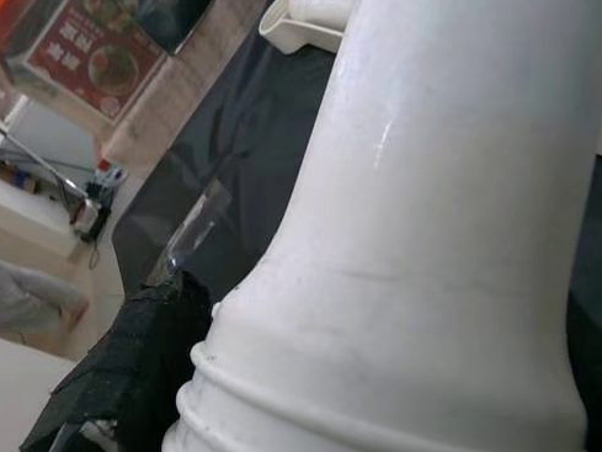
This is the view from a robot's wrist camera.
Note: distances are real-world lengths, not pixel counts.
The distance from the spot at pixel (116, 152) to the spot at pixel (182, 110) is 15.0 centimetres.
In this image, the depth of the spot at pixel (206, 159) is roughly 54.1 centimetres.
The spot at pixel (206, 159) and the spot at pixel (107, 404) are 49.5 centimetres apart.
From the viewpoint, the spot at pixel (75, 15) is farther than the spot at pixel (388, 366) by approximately 82.1 centimetres.
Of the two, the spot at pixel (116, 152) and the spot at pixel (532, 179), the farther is the spot at pixel (116, 152).
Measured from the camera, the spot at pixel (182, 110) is 97.1 centimetres away.
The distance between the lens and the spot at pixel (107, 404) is 6.1 centimetres.
